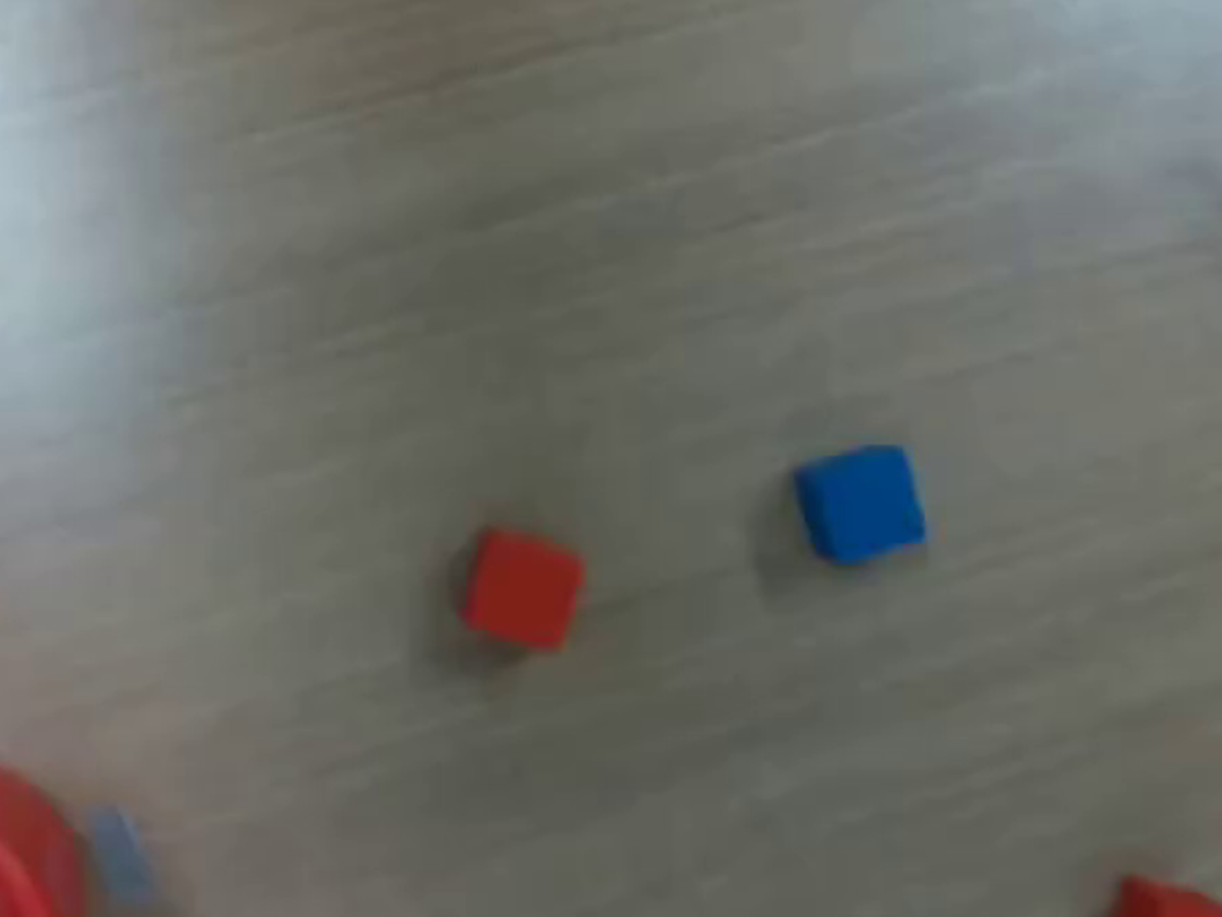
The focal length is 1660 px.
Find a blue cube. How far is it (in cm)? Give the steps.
Location: (855, 495)
Edges: (805, 522), (914, 488)
Size in the image = √((914 - 805)² + (522 - 488)²) = 114 px
True size ≈ 3.1 cm
Distance from the camera = focal length · true size / size in the image = 1660 · 3.1 / 114 = 45.1 cm
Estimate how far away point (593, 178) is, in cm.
44.5
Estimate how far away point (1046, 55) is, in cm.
46.0
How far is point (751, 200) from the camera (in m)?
0.45
